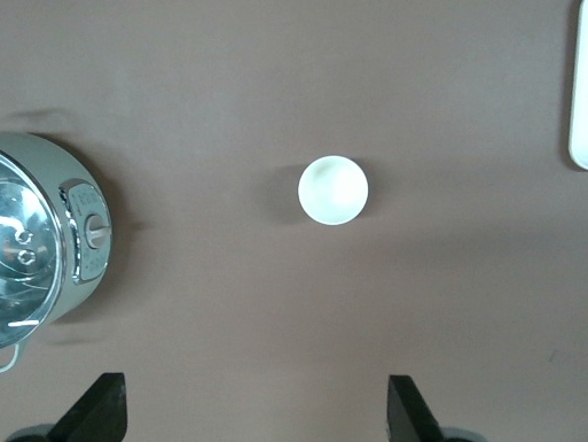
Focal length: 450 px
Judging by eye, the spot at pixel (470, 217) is fifty-eight centimetres from the camera.
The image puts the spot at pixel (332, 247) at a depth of fifty-nine centimetres.
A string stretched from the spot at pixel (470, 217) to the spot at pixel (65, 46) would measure fifty-six centimetres.
